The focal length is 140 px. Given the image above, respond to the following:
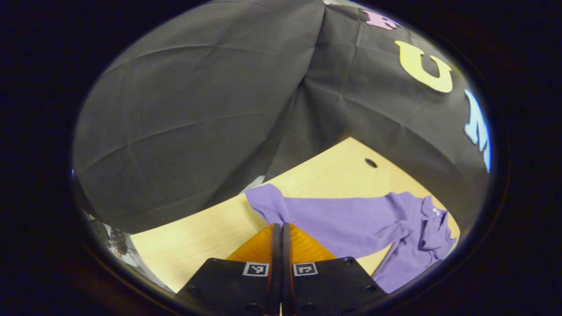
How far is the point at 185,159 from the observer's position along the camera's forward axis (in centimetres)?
51.0

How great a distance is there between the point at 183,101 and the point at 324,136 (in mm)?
774

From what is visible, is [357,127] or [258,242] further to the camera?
[357,127]

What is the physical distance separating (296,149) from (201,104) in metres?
0.746

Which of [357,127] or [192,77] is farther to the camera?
[357,127]

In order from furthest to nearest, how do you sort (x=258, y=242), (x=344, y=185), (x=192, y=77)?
(x=192, y=77)
(x=344, y=185)
(x=258, y=242)

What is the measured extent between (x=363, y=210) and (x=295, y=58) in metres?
0.881

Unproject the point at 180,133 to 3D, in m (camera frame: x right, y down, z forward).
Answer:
(-0.396, -0.124, 0.438)

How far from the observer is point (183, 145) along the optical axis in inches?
18.73

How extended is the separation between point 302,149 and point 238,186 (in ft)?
1.770

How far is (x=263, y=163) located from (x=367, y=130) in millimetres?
706

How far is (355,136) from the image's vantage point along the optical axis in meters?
0.658

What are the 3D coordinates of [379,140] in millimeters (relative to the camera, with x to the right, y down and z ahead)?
(472, -112, 550)

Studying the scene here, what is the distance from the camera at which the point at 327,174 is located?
308 millimetres

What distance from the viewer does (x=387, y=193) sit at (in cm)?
28.4

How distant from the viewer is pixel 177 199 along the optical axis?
1.818 ft

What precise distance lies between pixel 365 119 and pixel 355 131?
0.091 meters

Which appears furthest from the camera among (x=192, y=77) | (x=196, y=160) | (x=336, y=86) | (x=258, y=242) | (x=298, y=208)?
(x=336, y=86)

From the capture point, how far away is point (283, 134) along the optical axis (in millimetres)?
973

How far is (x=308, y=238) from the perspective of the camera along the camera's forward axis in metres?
0.103

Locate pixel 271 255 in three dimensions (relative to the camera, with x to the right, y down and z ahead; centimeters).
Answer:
(-0.7, 7.4, 7.7)

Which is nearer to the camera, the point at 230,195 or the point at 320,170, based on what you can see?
the point at 320,170

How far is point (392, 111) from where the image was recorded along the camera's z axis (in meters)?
0.460
